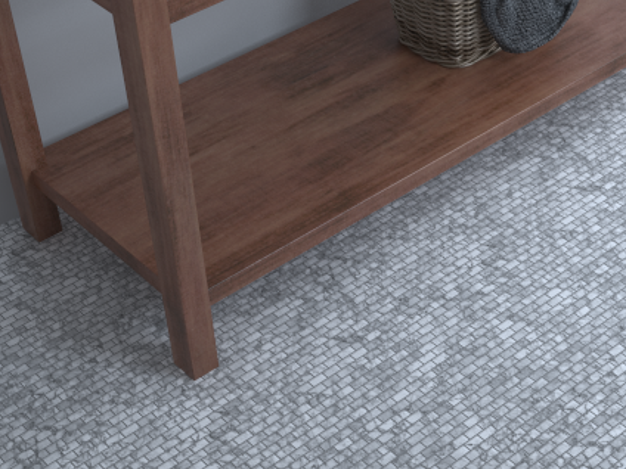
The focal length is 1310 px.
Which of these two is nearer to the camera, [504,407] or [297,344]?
[504,407]

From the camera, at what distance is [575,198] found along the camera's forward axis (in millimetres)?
2573

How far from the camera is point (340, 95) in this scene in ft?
8.52

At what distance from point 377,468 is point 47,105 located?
0.98m

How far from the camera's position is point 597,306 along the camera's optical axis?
2.33 m

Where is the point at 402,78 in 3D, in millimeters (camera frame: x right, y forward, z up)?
(179, 2632, 310)

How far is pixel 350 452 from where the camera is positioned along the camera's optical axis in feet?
6.88

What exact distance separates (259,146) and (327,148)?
0.13 m

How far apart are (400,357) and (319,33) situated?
2.74 feet

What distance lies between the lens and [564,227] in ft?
8.22

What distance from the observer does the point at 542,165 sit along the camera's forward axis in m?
2.66

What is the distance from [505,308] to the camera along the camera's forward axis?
2338mm

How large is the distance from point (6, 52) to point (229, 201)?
46 cm

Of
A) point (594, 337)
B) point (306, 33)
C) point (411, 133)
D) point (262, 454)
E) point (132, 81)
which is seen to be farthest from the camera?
point (306, 33)

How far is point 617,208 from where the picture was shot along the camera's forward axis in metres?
2.54

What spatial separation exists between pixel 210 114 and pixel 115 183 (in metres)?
0.26

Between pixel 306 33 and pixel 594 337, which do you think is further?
pixel 306 33

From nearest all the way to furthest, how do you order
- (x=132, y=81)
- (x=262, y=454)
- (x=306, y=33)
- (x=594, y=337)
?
(x=132, y=81), (x=262, y=454), (x=594, y=337), (x=306, y=33)

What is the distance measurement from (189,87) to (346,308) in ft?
1.95

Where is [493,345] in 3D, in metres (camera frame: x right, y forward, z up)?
(0.32, 2.27, -0.19)

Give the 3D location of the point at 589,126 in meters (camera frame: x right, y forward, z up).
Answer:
(0.58, 2.76, 0.23)

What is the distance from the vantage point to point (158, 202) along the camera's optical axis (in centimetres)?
201

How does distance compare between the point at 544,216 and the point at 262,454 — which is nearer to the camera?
the point at 262,454
